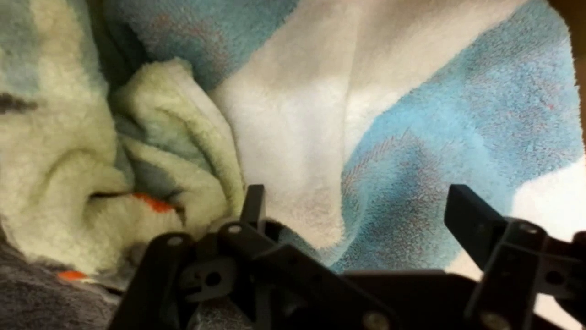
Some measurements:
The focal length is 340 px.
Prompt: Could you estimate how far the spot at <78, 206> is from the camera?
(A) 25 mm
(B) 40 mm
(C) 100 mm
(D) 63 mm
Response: (C) 100 mm

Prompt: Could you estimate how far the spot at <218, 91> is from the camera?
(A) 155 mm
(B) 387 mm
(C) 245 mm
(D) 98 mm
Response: (A) 155 mm

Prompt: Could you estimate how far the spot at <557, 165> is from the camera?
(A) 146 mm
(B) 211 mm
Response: (B) 211 mm

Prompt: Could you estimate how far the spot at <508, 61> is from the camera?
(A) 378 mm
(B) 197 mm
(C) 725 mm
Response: (B) 197 mm

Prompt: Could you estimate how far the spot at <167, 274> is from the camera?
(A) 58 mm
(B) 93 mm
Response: (B) 93 mm

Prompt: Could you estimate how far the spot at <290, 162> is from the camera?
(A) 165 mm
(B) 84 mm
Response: (A) 165 mm

